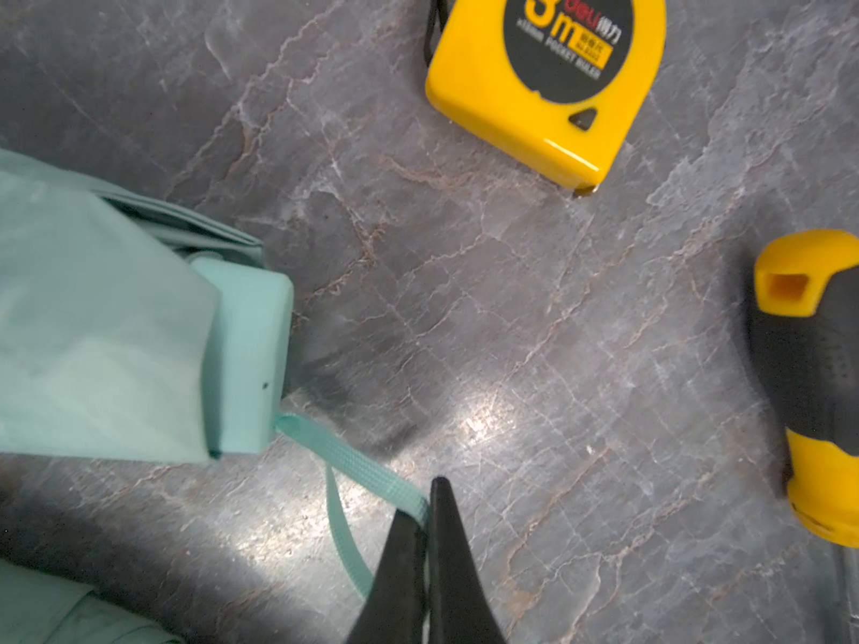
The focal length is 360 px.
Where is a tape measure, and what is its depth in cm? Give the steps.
Position in the image: (542, 70)
Opposite edges: (428, 97), (645, 97)
Span in the image = 645 − 428 = 217 px
True span ≈ 6.0 cm
Distance = focal length × true span ÷ span in the image = 360 × 6.0 ÷ 217 = 10.0 cm
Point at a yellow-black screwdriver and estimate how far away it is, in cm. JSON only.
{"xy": [824, 354], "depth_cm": 11.0}
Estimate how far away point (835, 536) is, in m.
0.131
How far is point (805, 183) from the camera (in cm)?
13.5
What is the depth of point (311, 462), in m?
0.130
